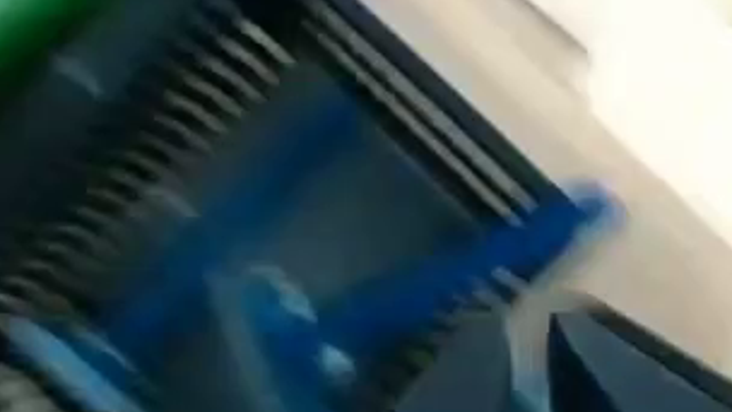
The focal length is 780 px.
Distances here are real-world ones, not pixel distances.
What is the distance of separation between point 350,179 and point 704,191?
0.339ft

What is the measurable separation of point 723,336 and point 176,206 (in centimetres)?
16.5

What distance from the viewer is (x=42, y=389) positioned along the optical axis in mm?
238

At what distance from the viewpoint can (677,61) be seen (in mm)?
223

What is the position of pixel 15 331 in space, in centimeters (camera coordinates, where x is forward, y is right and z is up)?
(24.0, -10.0, -3.6)

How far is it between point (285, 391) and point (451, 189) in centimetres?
7.5

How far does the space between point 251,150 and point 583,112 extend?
9.9cm

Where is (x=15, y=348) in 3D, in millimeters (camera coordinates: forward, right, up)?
(239, -100, -41)

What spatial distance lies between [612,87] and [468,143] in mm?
64

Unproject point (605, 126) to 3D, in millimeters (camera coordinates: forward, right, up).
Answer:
(225, 71, 23)

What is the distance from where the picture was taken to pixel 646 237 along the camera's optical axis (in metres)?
0.221

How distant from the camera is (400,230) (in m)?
0.229

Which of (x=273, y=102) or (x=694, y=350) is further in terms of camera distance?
(x=273, y=102)

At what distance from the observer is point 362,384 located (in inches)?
8.77

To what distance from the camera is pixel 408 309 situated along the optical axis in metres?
0.218

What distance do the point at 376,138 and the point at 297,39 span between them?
3.6 cm

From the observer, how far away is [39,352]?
239 mm

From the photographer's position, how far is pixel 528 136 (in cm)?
22.9

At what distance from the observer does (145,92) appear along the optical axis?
0.696ft
